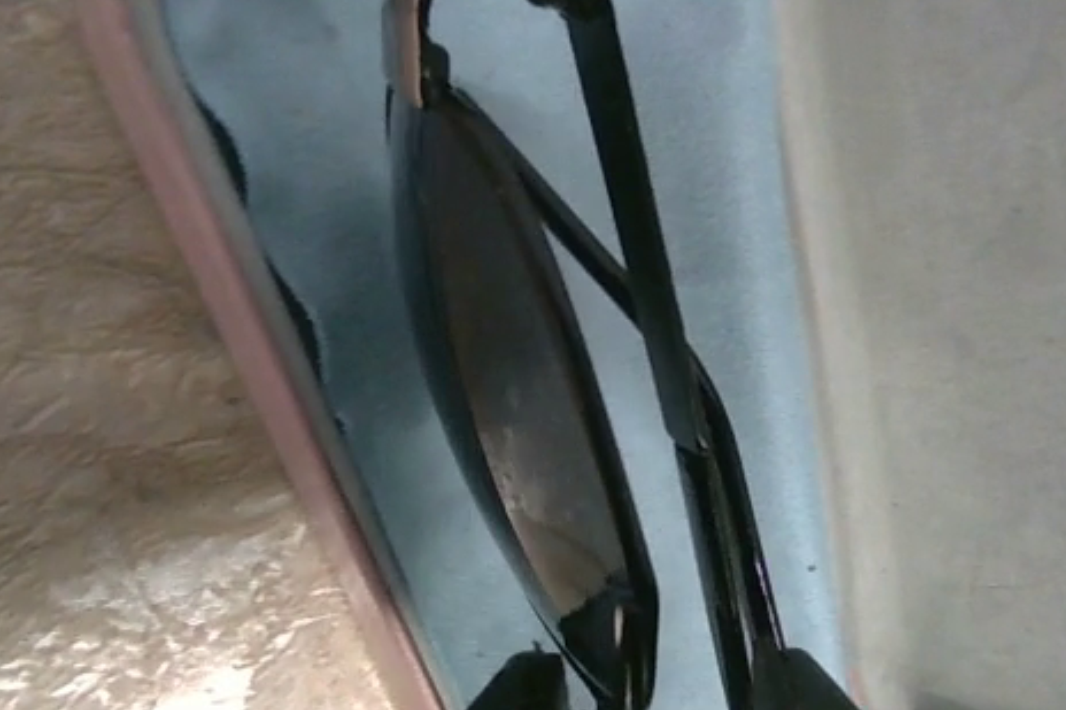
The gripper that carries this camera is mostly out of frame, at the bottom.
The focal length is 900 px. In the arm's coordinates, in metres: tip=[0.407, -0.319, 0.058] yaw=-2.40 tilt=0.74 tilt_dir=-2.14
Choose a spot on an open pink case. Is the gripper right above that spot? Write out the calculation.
Open pink case: at (253, 375)
Spot straight below the gripper: (599, 654)
Gap right in the image: about -0.024 m
Gap up in the image: about 0.032 m
Image right, in the arm's axes = (cos(yaw), sin(yaw)) = (cos(-2.40), sin(-2.40)) = (-0.737, -0.675)
Image up, in the arm's axes = (-sin(yaw), cos(yaw)) = (0.675, -0.737)
Move = gap right * image right + gap up * image up = -0.024 * (-0.737, -0.675) + 0.032 * (0.675, -0.737) = (0.039, -0.007) m
Target = tip + move = (0.407, -0.319) + (0.039, -0.007) = (0.446, -0.326) m
Length of the move = sqrt(0.039^2 + (-0.007)^2) = 0.040 m
Lined up (within 0.02 m)? 0.040 >= 0.02, so no
